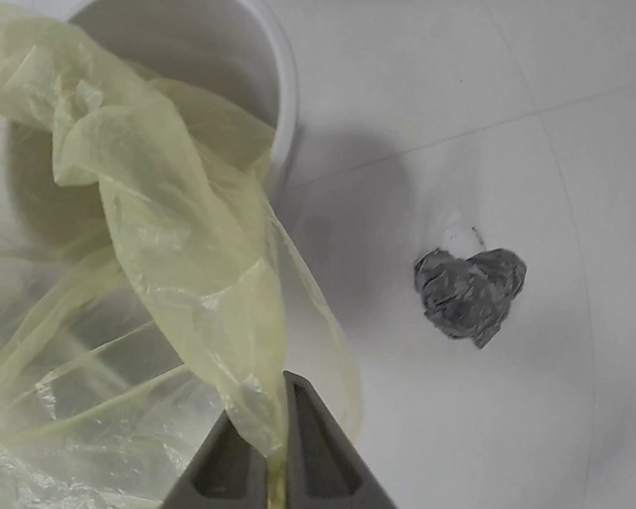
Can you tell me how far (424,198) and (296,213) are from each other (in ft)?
0.563

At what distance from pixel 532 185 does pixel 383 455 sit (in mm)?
447

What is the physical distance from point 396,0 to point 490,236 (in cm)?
37.8

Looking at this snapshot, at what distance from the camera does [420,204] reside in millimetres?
411

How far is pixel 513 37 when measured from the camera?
0.398m

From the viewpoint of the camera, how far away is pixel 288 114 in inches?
6.13

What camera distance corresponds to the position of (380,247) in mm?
413

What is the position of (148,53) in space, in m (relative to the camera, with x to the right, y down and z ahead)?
(-0.144, -0.173, 0.212)

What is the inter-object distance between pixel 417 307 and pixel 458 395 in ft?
0.505

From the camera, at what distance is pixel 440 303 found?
0.310 meters

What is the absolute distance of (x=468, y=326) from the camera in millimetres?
273

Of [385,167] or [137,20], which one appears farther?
[385,167]

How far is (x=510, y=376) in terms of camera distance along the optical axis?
0.433 m

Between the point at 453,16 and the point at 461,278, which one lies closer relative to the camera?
the point at 461,278

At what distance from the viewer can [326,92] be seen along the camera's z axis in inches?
15.63

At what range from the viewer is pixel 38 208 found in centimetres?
15.7

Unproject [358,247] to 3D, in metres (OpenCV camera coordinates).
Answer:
(0.053, -0.008, 0.412)

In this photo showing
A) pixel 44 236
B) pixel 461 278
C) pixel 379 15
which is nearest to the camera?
pixel 44 236

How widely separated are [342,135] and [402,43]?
173mm

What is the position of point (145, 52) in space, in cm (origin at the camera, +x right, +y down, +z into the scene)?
(-14.6, -17.2, 20.9)

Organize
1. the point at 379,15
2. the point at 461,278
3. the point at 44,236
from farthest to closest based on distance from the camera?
the point at 379,15 → the point at 461,278 → the point at 44,236

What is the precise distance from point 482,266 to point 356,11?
39.6 centimetres

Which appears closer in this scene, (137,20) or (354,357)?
(137,20)
